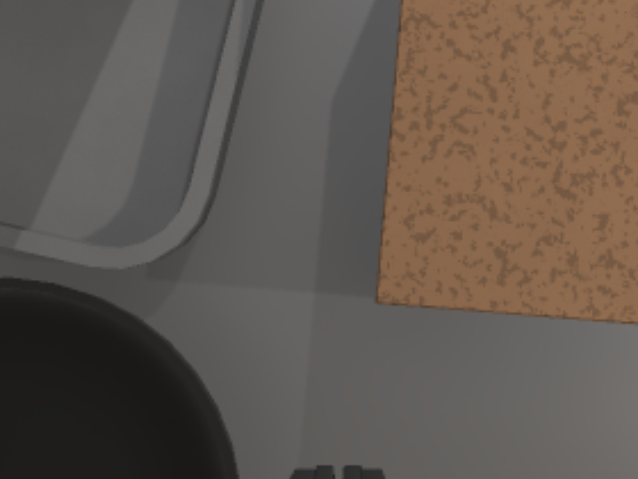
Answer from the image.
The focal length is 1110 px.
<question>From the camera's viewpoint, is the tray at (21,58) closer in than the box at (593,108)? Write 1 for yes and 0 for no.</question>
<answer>0</answer>
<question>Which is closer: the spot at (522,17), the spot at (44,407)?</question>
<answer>the spot at (522,17)</answer>
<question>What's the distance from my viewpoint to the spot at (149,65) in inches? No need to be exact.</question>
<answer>16 inches</answer>
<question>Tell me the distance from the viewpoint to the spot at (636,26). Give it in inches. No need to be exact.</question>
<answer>13 inches</answer>
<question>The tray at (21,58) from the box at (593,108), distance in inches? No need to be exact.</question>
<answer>8 inches</answer>
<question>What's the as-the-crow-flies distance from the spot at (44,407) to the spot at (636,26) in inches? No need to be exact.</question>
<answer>9 inches</answer>
